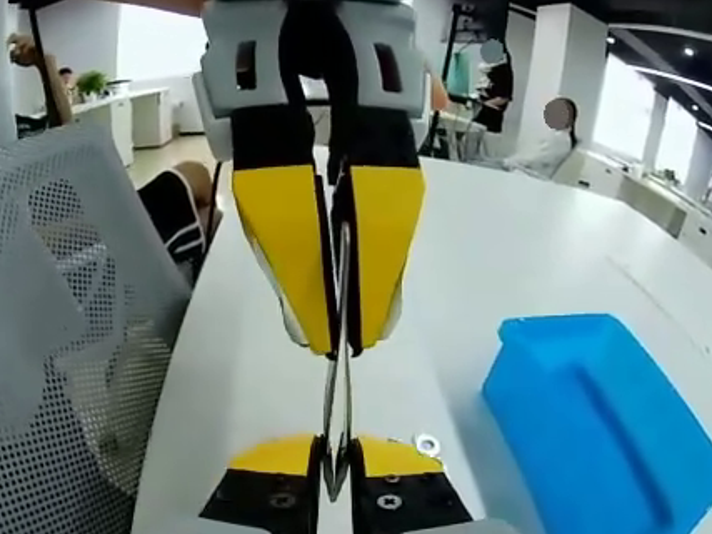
- point (132, 356) z-depth (m): 0.20
- depth margin point (139, 419) over point (416, 172) (m): 0.09
- point (202, 94) camera range (m): 0.09
- depth reading for point (135, 281) (m): 0.22
- Euclidean point (139, 419)–point (416, 172) (m): 0.22
